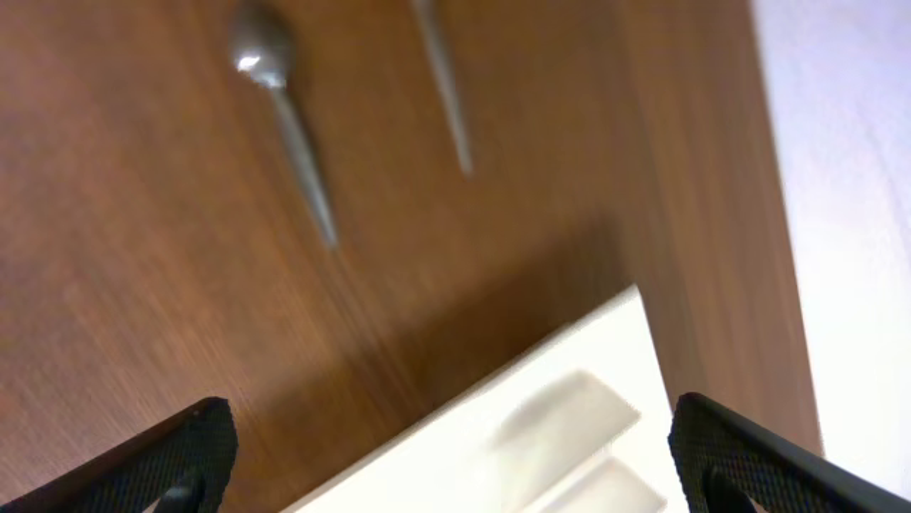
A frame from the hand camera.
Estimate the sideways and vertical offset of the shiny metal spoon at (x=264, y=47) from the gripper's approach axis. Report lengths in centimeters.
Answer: Shift 9.9cm to the left and 6.5cm up.
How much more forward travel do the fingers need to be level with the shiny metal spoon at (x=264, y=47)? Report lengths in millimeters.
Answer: 190mm ahead.
